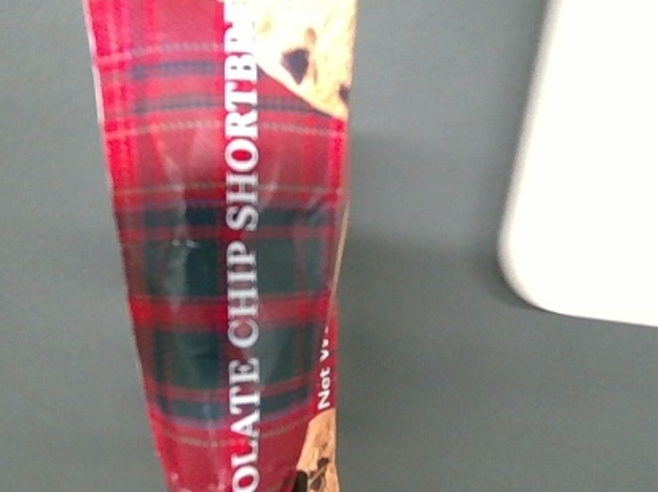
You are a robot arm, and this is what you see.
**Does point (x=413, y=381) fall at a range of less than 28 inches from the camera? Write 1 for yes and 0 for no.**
1

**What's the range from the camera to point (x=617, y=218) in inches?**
11.9 inches

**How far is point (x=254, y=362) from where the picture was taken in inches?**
3.0 inches

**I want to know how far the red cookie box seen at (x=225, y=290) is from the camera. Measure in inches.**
2.8 inches

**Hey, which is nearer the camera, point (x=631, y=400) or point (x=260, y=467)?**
Point (x=260, y=467)

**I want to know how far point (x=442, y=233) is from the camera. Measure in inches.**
11.9 inches

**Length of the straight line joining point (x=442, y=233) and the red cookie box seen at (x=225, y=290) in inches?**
9.4 inches

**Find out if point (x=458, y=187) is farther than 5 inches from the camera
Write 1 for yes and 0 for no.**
1

